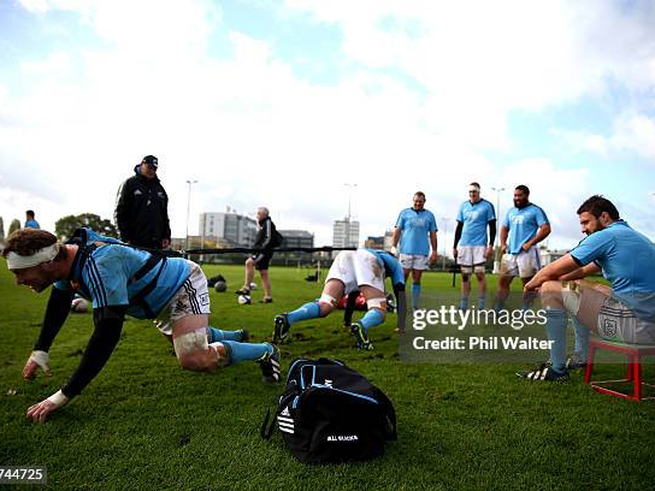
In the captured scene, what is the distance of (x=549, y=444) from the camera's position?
2.89 meters

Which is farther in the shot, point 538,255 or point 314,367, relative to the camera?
point 538,255

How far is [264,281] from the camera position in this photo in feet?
34.9

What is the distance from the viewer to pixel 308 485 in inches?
91.8

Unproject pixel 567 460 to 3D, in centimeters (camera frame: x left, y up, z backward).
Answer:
(-147, -132, -269)

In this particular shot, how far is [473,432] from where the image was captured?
3.07m

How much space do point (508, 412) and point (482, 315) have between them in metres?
4.96

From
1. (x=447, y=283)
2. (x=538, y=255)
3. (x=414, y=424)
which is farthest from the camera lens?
(x=447, y=283)

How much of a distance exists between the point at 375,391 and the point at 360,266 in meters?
3.07

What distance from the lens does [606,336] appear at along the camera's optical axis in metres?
4.17

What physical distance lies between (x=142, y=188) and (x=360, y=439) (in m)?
5.30

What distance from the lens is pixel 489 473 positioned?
2.50 metres

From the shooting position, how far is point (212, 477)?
2424 millimetres

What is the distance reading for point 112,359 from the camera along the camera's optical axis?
4.85 metres

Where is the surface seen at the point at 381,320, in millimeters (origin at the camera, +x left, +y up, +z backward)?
(-690, -970, -5676)

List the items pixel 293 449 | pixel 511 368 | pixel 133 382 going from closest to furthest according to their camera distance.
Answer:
1. pixel 293 449
2. pixel 133 382
3. pixel 511 368

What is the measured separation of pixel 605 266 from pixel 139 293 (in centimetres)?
400

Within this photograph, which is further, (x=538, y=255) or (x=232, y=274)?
(x=232, y=274)

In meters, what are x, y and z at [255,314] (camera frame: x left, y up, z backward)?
(1.34, -1.30, -8.26)

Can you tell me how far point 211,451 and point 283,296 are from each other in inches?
370

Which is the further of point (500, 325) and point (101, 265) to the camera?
point (500, 325)

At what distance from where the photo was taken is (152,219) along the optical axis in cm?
663

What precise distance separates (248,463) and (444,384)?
2.27 metres
